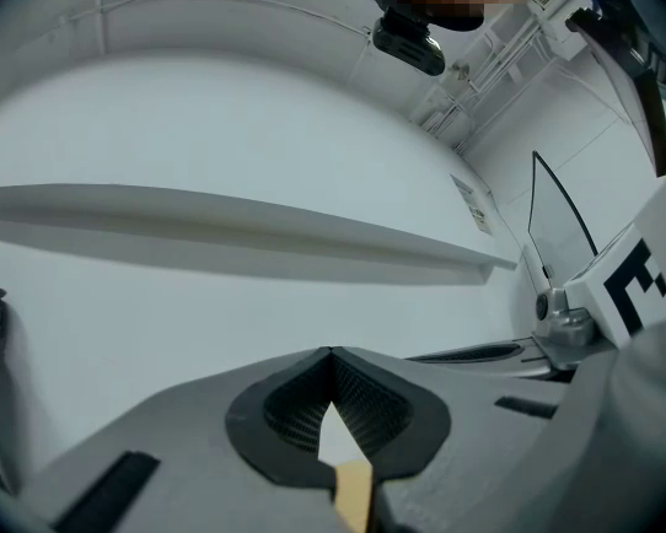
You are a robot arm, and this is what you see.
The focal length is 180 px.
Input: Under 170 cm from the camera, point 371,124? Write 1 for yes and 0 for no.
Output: 1
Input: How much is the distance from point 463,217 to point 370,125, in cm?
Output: Around 86.8 cm.
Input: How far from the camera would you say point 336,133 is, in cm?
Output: Around 79.1 cm.
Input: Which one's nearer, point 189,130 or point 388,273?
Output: Point 189,130.
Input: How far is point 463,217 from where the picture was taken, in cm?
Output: Around 106.1 cm.
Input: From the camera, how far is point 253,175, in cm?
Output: Around 48.9 cm.
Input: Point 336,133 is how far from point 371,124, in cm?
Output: Around 47.3 cm.
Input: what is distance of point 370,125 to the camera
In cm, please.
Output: Around 103.5 cm.
